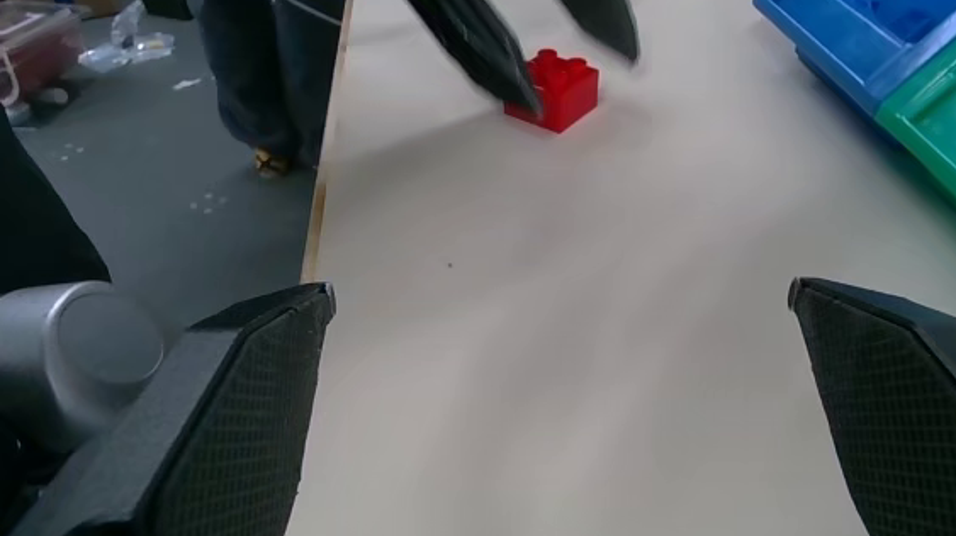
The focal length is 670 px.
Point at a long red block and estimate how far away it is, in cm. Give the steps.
Pixel: (567, 83)
Opposite edges: (543, 126), (568, 59)
Size in the image = sqrt((568 - 543)^2 + (126 - 59)^2) = 72 px
Real size: about 3.1 cm
Distance = focal length * real size / size in the image = 670 * 3.1 / 72 = 28.8 cm
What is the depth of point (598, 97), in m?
0.32
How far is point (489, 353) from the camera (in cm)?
19.9
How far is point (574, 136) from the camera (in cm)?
28.9
